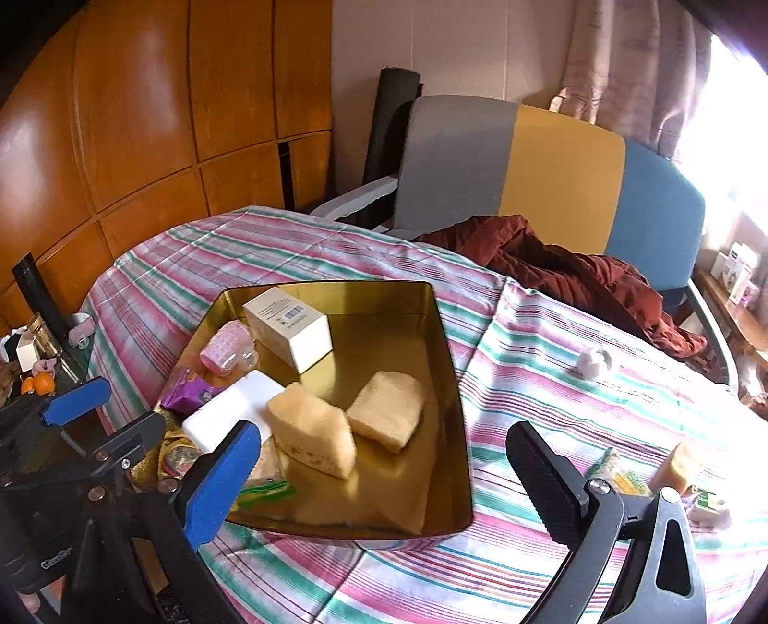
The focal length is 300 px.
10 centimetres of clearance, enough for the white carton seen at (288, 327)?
Yes
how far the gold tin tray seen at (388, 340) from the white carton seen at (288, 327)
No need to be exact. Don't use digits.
Twelve centimetres
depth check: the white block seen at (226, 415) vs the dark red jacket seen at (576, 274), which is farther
The dark red jacket
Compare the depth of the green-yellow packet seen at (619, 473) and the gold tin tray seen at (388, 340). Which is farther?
The gold tin tray
